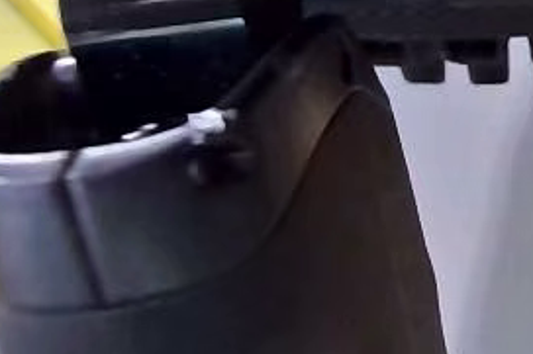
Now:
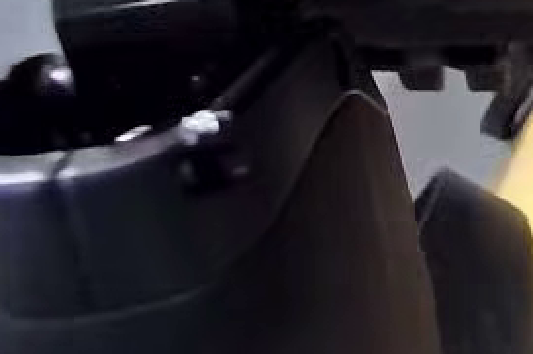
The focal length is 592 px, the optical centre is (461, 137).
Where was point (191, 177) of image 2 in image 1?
on the gripper
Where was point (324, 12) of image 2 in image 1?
on the gripper
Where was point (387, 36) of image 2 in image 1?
on the gripper
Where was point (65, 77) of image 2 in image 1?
on the gripper
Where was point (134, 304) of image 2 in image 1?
on the gripper
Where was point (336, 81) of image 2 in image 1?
on the gripper
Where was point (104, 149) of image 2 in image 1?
on the gripper
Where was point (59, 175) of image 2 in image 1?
on the gripper
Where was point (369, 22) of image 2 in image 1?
on the gripper
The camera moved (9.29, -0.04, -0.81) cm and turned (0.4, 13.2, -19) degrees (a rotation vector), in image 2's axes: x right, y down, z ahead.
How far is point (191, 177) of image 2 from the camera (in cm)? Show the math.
Match in image 1: it moves with the camera, so can't triangulate
Depth by eye ~ 4.5 cm
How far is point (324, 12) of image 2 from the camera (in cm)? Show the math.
Match in image 1: it moves with the camera, so can't triangulate
Depth by eye ~ 6.8 cm
